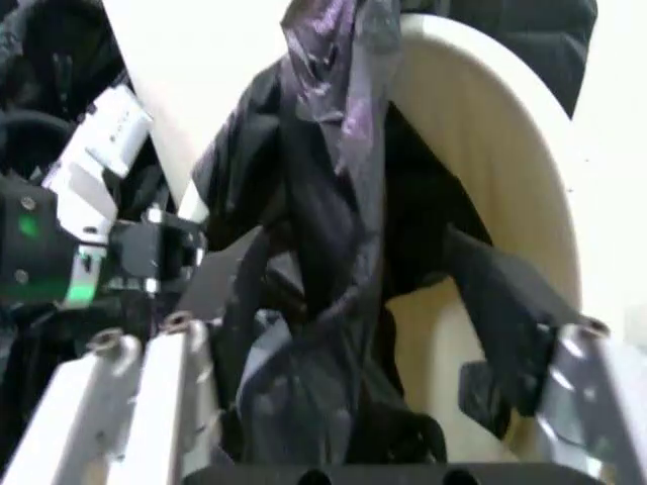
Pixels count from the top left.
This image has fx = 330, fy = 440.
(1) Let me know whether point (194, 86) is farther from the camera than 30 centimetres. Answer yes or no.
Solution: yes
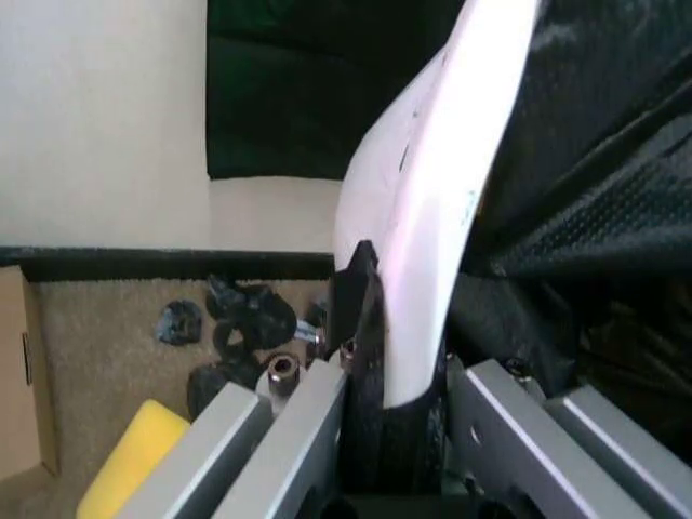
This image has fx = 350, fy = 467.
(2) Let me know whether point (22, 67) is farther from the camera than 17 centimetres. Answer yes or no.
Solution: yes
